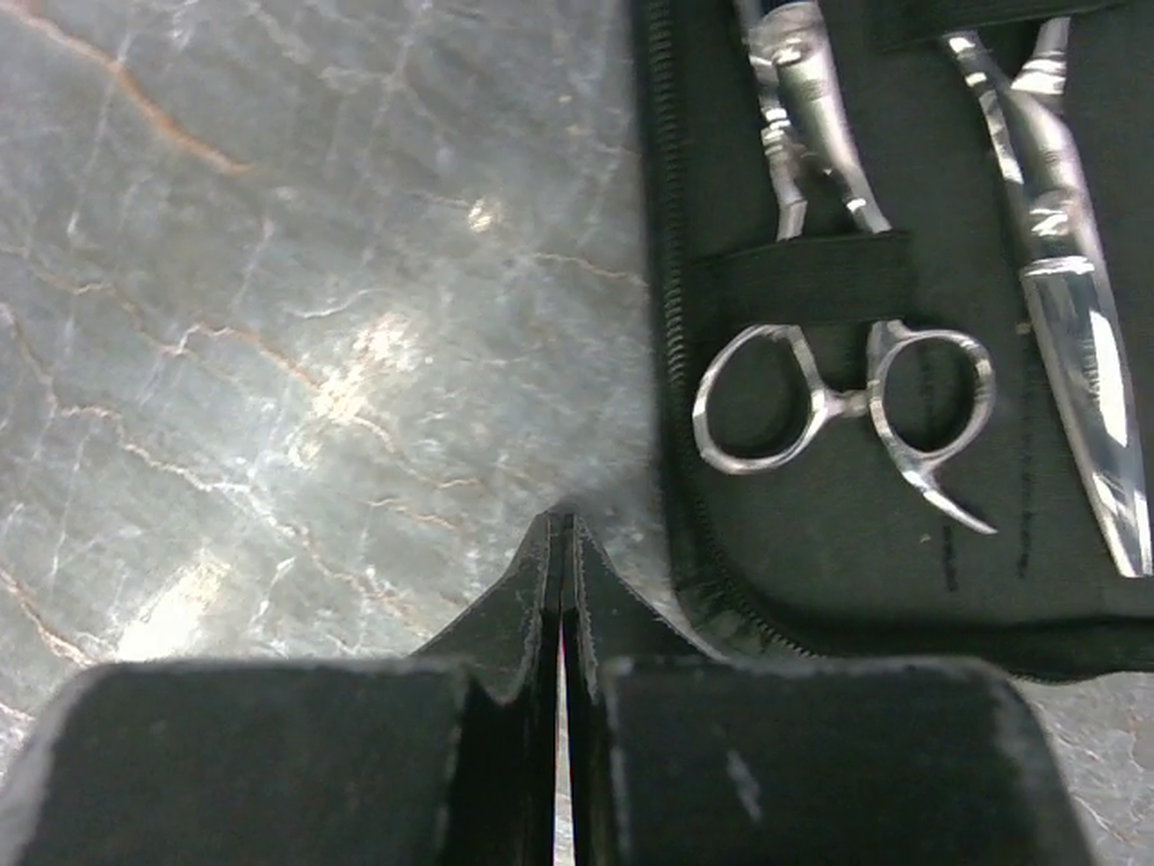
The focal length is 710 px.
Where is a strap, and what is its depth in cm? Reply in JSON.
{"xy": [855, 278], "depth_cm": 12.5}
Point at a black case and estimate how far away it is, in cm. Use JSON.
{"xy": [823, 558], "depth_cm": 14.9}
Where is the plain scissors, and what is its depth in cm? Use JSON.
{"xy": [787, 40], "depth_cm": 12.2}
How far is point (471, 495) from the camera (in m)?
0.15
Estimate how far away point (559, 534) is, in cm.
13.6
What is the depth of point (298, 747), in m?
0.03
